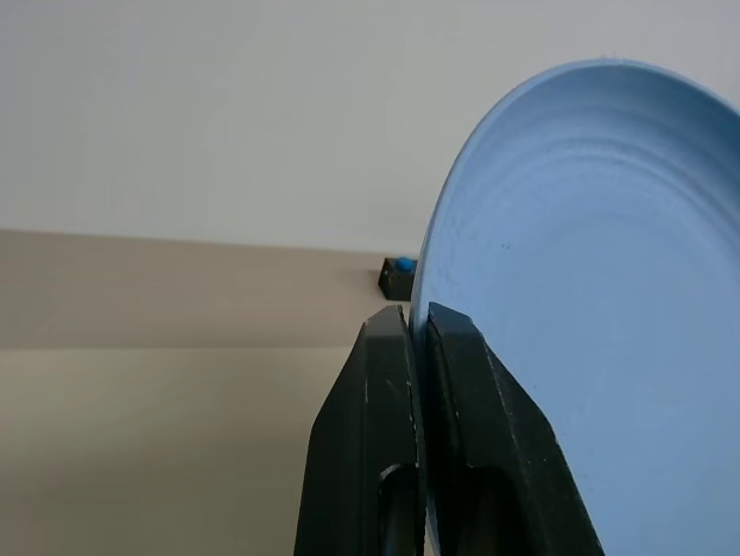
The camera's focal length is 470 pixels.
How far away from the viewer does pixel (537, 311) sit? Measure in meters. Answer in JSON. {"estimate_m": 0.131}
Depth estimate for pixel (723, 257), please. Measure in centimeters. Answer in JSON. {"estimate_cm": 17.6}
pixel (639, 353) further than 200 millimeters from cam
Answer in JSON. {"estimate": false}
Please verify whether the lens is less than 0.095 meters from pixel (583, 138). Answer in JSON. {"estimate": false}
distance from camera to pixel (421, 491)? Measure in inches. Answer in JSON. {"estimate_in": 2.4}
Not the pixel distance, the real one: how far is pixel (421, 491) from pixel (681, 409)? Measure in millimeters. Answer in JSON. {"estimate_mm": 126}
